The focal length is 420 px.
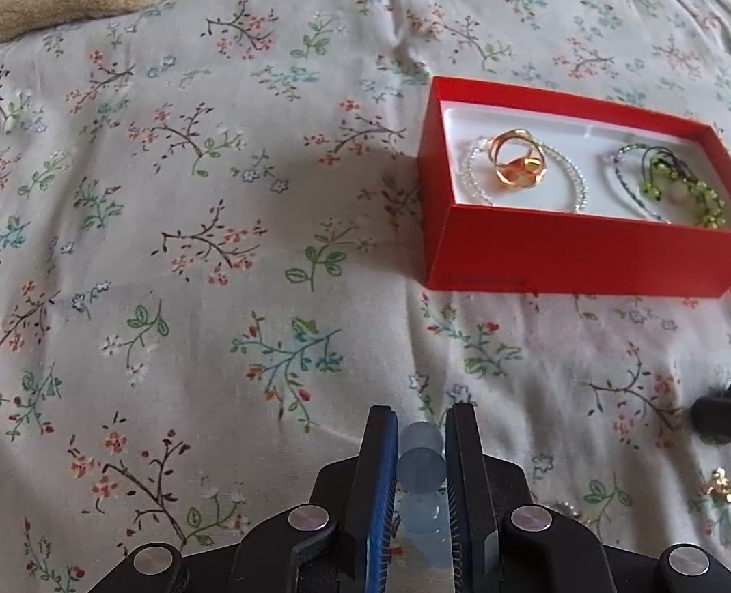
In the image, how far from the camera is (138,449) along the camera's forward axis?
0.186 meters

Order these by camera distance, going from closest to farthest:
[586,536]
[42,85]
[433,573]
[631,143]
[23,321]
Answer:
[586,536] → [433,573] → [23,321] → [631,143] → [42,85]

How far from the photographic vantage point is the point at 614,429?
19.7cm

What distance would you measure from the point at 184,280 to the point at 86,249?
0.070 m

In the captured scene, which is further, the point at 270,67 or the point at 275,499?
the point at 270,67

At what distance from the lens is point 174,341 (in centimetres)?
21.3

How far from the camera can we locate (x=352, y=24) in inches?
13.23

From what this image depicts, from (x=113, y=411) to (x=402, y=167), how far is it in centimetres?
19.4

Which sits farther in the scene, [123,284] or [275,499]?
[123,284]

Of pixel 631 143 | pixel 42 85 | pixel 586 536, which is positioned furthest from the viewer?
pixel 42 85

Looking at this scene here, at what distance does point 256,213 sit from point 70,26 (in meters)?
0.282

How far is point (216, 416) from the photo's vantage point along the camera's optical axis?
0.195 metres

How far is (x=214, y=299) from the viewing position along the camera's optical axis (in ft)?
0.729

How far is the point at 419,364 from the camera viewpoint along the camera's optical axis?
8.21 inches

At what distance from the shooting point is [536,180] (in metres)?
0.217

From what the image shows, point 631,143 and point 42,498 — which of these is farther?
point 631,143

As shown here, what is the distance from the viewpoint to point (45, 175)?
28.9cm

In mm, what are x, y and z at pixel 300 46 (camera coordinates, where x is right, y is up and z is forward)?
(-52, 184, 335)

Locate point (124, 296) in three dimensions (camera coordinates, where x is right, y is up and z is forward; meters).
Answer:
(-0.118, -0.001, 0.225)

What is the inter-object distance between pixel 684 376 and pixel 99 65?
0.446 meters

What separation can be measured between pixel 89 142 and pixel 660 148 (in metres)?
0.368

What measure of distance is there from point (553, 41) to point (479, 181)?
8.67 inches

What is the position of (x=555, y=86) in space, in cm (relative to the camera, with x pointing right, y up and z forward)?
(13.7, 15.6, 32.6)
